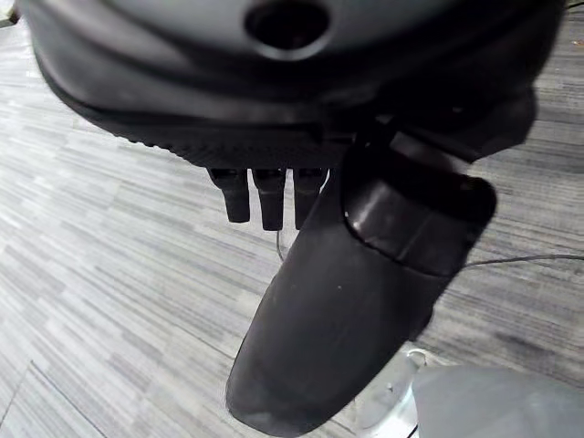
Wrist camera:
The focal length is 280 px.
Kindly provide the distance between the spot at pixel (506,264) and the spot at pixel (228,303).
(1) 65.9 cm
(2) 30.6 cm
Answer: 1
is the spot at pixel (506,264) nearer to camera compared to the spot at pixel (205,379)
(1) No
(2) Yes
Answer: 2
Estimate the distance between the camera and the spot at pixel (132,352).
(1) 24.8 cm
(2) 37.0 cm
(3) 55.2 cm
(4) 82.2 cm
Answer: 4
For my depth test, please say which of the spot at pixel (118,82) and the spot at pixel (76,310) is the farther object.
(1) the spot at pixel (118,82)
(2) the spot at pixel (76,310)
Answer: 2
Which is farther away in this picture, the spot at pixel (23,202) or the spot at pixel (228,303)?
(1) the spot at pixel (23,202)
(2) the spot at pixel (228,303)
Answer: 1
